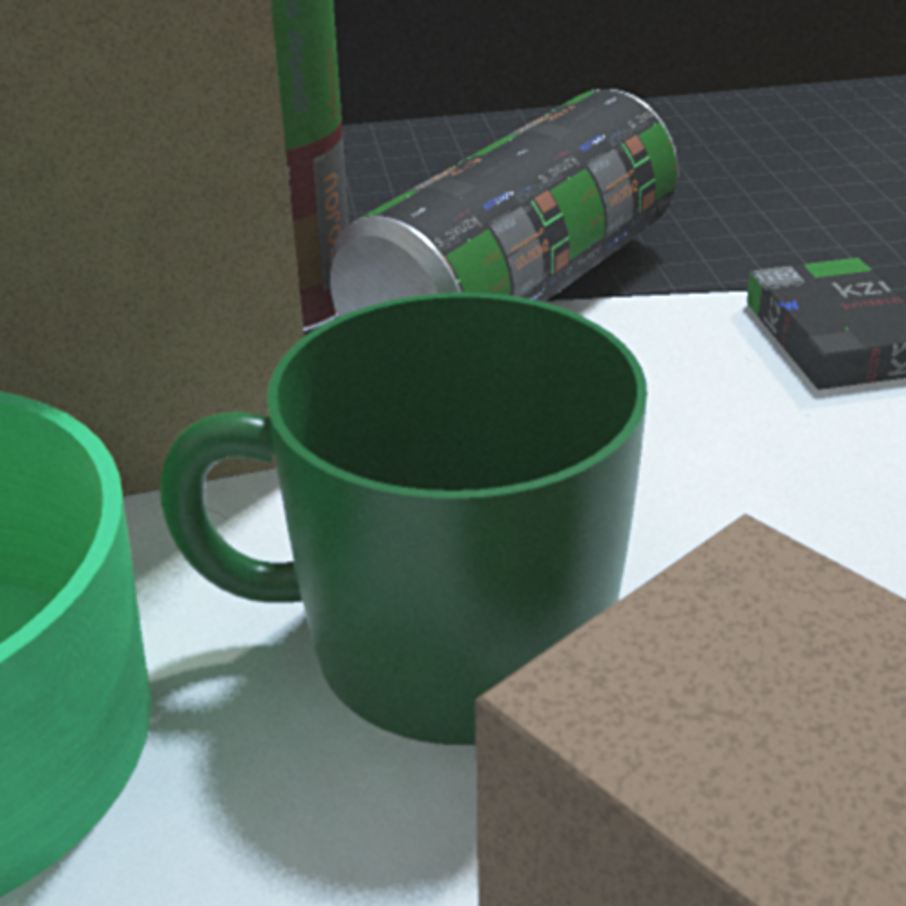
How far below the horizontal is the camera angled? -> 35°.
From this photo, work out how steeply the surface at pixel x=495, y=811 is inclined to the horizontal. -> 90°.
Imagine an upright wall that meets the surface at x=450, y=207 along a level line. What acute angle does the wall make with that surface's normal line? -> 16°.
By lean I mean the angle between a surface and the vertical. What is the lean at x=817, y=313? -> 90°.
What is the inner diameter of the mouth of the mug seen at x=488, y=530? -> 75 millimeters.
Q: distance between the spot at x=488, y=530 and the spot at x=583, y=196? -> 204 millimeters.
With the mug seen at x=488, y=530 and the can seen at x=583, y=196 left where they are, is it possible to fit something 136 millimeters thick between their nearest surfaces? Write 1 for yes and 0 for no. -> 0
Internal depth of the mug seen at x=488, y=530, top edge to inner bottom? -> 68 millimeters.
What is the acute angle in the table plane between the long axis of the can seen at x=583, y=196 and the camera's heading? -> 38°.
